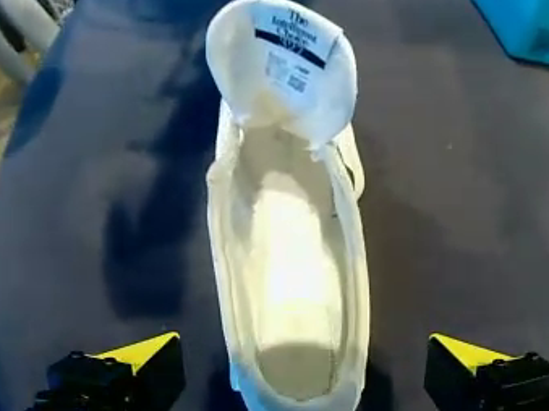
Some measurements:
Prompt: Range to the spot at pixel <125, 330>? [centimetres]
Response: 23.7 cm

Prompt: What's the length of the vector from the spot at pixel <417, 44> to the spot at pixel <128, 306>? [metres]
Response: 0.394 m

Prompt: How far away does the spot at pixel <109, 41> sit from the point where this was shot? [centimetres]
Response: 38.1 cm

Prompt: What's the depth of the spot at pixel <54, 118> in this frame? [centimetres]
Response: 33.3 cm

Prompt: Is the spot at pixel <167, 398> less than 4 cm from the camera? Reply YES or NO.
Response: NO

